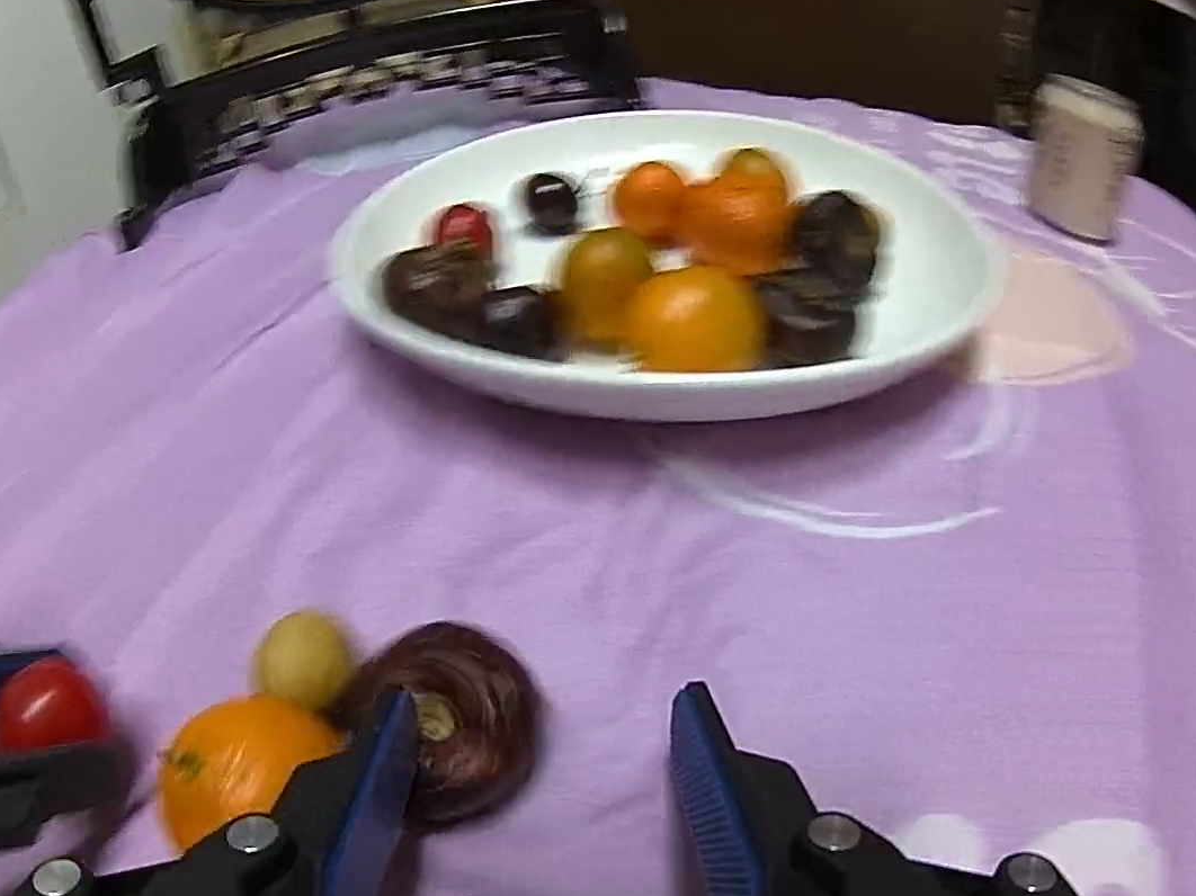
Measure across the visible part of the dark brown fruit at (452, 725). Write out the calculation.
Actual size: about 3.9 cm
Endpoints: (389, 644), (509, 799)
Size in the image = sqrt((509 - 389)^2 + (799 - 644)^2) = 196 px
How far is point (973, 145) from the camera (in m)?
0.377
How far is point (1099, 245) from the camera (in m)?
0.277
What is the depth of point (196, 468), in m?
0.214
